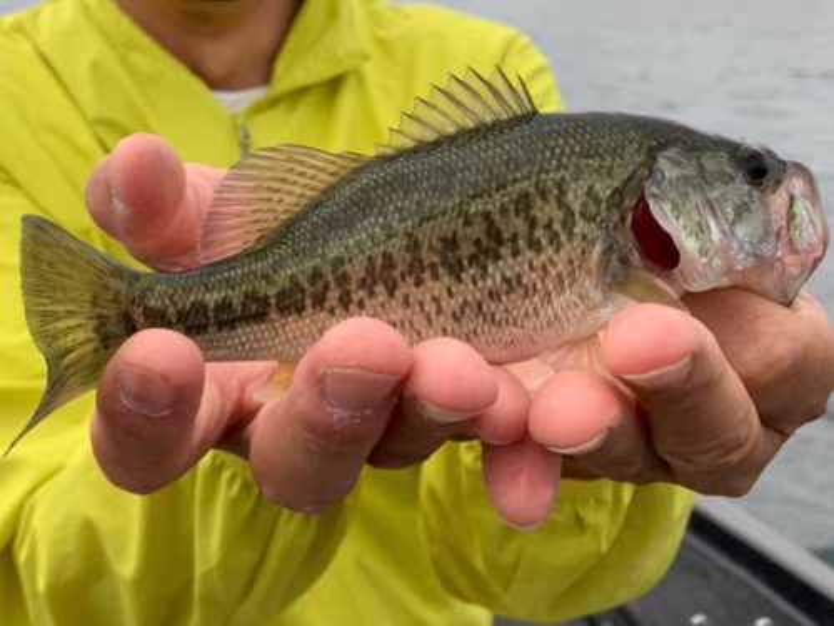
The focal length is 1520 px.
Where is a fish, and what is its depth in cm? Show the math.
Position in the image: (444, 236)
Opposite edges: (24, 302), (811, 182)
Size in the image = √((811 − 24)² + (302 − 182)²) = 796 px
True size ≈ 18.5 cm
Distance from the camera = focal length × true size / size in the image = 1520 × 18.5 / 796 = 35.3 cm
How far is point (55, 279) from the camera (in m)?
0.328
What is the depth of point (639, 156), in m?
0.361
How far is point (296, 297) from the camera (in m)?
0.343
